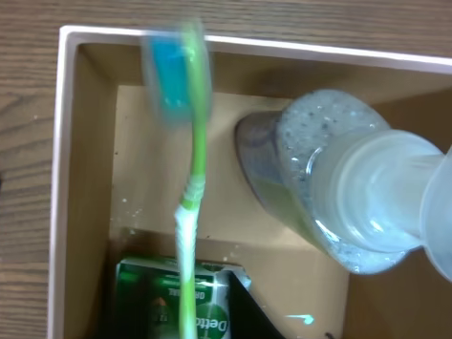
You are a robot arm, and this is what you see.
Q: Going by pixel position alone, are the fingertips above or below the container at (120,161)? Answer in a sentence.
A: The fingertips appear below the container at (120,161) in the shot.
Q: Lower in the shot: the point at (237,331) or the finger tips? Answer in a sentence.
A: In the shot, the point at (237,331) appears lower than the finger tips.
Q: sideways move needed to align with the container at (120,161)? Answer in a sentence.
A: The left/right displacement of the container at (120,161) relative to the tool tip is 0.050 metres to the left.
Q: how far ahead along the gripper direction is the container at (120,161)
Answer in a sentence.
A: For the fingertips to be even with the container at (120,161), the arm must advance 0.133 metres.
